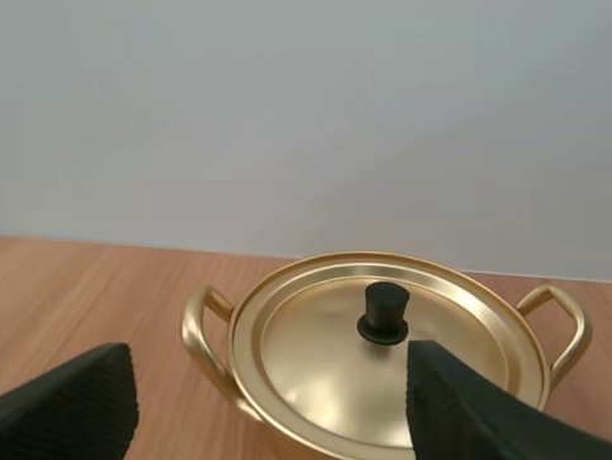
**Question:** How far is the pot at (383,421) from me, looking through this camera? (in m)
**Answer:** 0.205 meters

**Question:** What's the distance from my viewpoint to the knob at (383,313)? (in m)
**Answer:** 0.241 meters

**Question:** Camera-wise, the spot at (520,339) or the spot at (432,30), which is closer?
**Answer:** The spot at (520,339)

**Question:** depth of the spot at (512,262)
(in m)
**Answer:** 0.441 meters

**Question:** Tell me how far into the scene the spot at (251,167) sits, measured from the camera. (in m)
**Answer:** 0.415 meters

